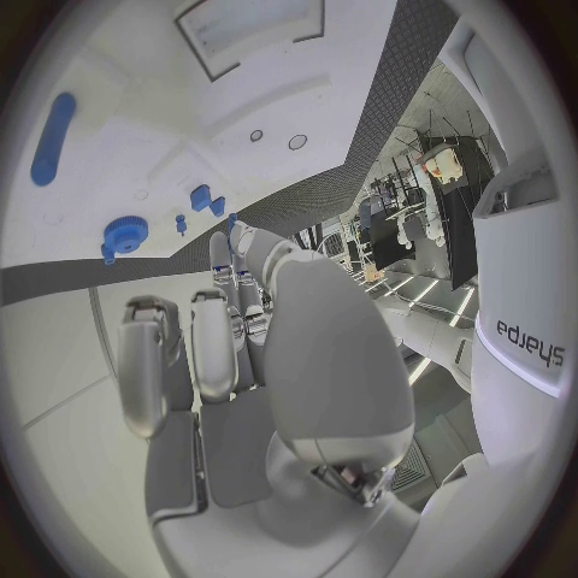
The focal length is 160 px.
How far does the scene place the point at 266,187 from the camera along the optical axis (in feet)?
0.738

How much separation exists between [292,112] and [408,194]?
2.770 meters

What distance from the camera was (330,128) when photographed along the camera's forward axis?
0.147 meters

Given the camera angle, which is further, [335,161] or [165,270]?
[165,270]

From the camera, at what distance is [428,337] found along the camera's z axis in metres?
0.318

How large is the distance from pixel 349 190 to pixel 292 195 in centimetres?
18.7

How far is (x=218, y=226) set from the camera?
294mm

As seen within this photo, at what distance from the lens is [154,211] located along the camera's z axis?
0.153 m

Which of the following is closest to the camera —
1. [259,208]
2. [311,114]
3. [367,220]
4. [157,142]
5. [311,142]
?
[157,142]

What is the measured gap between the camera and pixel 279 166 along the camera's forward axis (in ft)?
0.621

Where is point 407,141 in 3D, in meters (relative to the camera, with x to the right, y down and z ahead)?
(1.337, -1.273, 1.165)

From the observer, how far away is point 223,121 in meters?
0.098

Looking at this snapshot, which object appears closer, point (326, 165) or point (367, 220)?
point (326, 165)

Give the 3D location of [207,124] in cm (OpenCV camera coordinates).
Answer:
(-6.0, -10.3, 9.5)

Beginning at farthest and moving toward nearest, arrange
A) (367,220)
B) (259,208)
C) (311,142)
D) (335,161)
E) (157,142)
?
1. (367,220)
2. (259,208)
3. (335,161)
4. (311,142)
5. (157,142)

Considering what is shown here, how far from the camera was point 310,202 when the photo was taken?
37.1cm

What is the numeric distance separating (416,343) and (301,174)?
17.32 inches

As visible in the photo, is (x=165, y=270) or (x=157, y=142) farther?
(x=165, y=270)

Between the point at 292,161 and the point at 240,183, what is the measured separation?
7.1 centimetres

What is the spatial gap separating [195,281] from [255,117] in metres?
0.901

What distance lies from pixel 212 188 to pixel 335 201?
363 mm

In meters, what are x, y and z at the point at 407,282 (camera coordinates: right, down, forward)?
(2.766, -0.111, 3.008)

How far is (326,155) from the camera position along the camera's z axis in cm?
20.1
